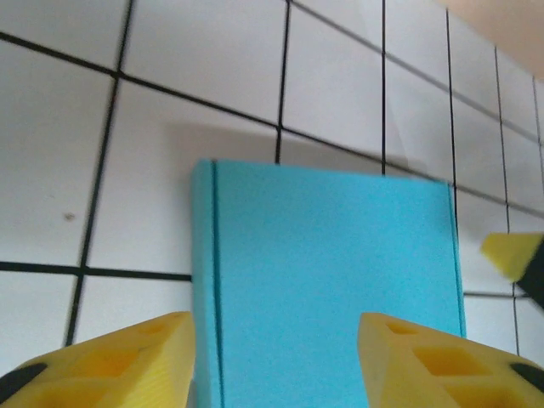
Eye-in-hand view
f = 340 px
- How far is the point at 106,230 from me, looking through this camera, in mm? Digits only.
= 161
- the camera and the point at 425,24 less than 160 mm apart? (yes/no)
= No
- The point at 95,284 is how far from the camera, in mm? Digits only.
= 155
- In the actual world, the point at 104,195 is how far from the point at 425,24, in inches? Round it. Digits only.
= 13
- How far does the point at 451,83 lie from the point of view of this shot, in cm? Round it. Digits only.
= 34
